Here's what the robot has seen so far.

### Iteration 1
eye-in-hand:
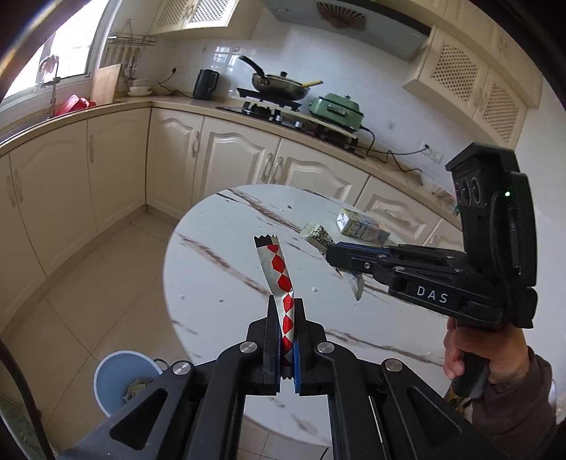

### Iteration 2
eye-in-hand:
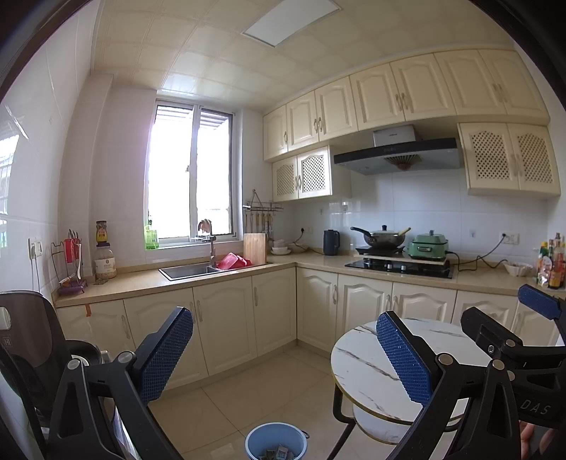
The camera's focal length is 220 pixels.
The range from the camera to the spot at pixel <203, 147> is 198 centimeters.
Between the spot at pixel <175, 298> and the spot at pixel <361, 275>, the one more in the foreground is the spot at pixel <175, 298>.
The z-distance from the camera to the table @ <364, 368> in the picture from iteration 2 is 53 centimeters.
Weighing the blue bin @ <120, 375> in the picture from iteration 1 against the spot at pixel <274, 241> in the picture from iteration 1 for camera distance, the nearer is the spot at pixel <274, 241> in the picture from iteration 1.
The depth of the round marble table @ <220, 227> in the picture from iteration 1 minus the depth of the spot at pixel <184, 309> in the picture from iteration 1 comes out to 14 centimeters.
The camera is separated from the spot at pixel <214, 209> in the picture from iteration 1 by 43 centimeters.
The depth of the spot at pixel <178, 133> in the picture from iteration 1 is 101 centimeters.
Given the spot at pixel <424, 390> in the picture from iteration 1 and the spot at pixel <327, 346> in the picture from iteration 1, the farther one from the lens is the spot at pixel <327, 346> in the picture from iteration 1.
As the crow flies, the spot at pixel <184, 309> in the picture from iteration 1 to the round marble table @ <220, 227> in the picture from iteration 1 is 18 centimeters.
